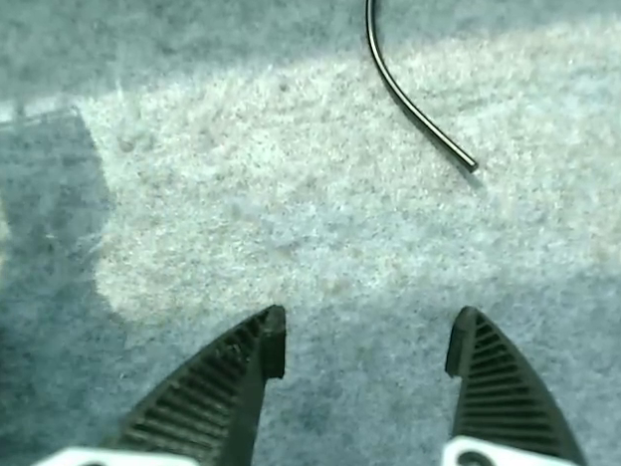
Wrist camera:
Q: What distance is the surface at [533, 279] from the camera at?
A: roughly 138 mm
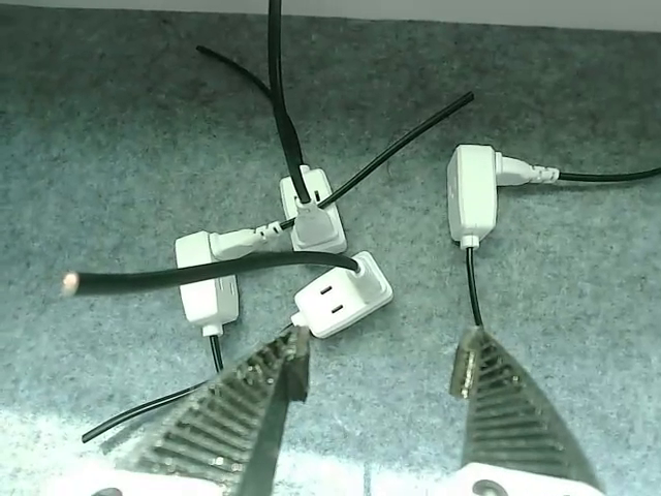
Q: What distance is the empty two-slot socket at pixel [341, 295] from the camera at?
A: roughly 249 mm
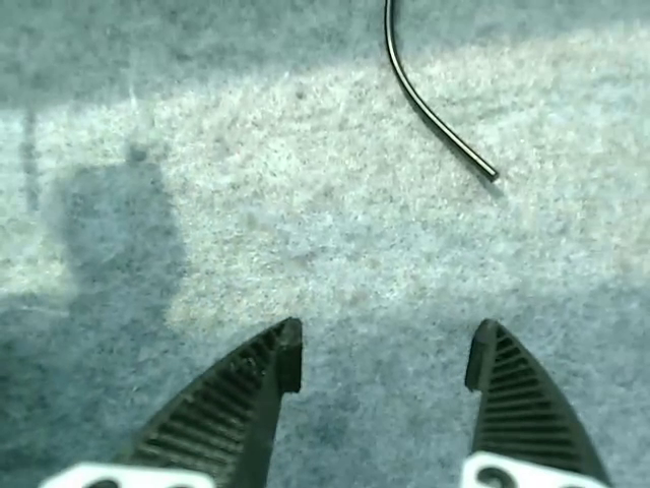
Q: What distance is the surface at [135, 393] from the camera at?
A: roughly 138 mm
